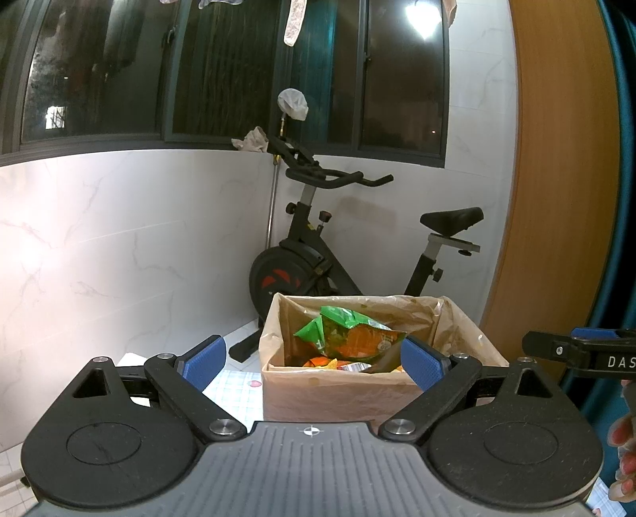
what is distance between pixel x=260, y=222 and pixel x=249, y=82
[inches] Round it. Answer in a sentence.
A string stretched from pixel x=260, y=222 to pixel x=249, y=82 would measure 30 in.

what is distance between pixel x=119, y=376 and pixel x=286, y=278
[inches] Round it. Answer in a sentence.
A string stretched from pixel x=119, y=376 to pixel x=286, y=278 would measure 51 in.

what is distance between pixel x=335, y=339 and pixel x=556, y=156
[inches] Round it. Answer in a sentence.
A string stretched from pixel x=335, y=339 to pixel x=556, y=156 would measure 26 in.

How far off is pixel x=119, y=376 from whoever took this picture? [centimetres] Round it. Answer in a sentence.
In camera coordinates, pixel x=119, y=376 has a depth of 7 cm.

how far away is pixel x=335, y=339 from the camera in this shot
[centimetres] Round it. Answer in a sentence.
Seen from the camera, pixel x=335, y=339 lies at a depth of 37 cm.

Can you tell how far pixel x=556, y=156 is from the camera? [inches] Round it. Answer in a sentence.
From the viewpoint of this photo, pixel x=556, y=156 is 20 in away.

